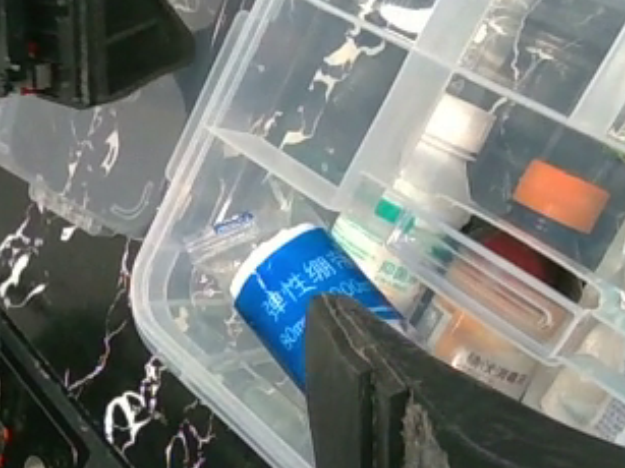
Input: Ranking the point at (353, 340) and the point at (206, 135) by distance from the camera, which comes out farther?
a) the point at (206, 135)
b) the point at (353, 340)
Output: a
Input: I'm checking: the point at (300, 251) further than 7 in from the camera?
a) No
b) Yes
Output: b
Input: is the point at (220, 143) further away than 5 in from cam
a) No
b) Yes
Output: b
